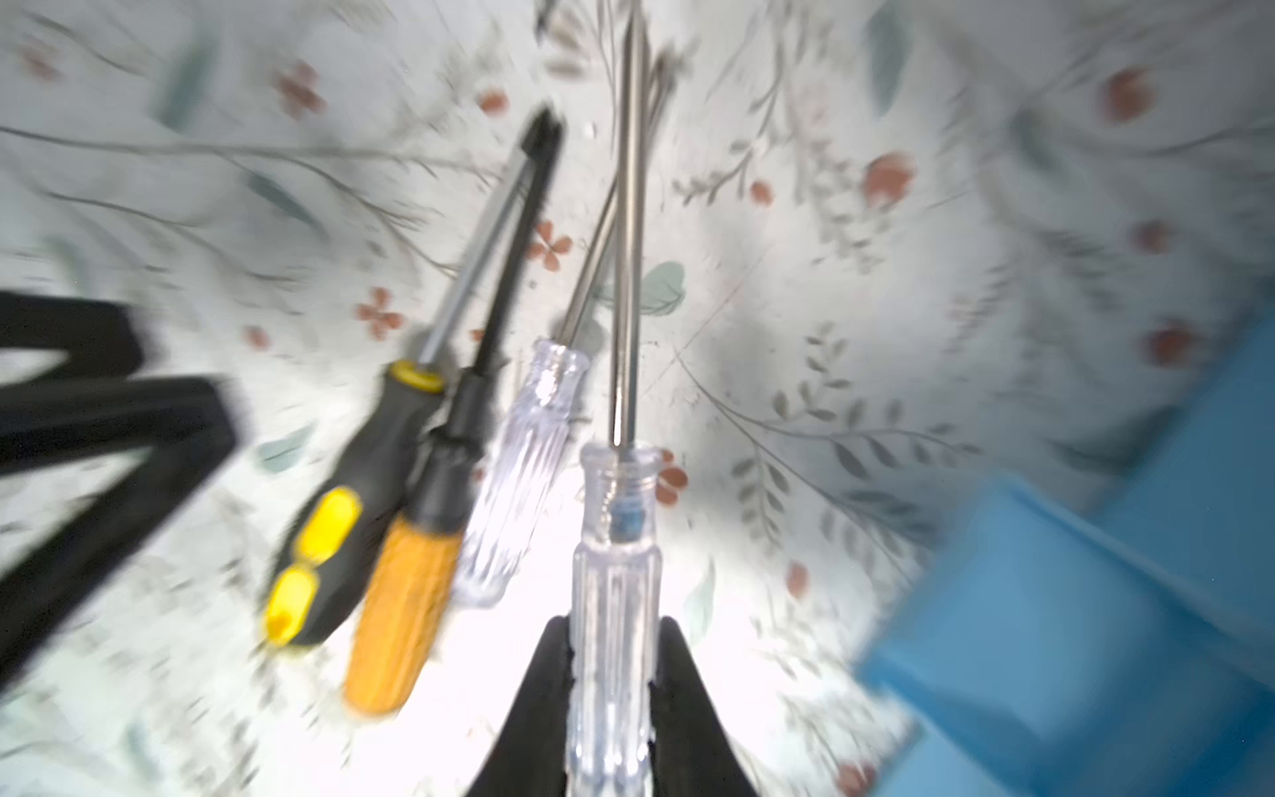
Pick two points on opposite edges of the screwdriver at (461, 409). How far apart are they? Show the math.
Physical span ≈ 16.0 cm
Edge pixels: (372, 715), (545, 125)
Span in the image = sqrt((545 - 372)^2 + (715 - 125)^2) = 615 px
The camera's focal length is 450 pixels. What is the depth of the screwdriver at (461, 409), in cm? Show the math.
Depth = focal length * physical span / span in the image = 450 * 16.0 / 615 = 11.7 cm
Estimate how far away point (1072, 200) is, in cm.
10.7
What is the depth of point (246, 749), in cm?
16.1
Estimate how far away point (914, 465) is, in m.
0.120
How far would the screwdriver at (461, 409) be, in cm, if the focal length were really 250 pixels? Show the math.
Depth = focal length * physical span / span in the image = 250 * 16.0 / 615 = 6.5 cm
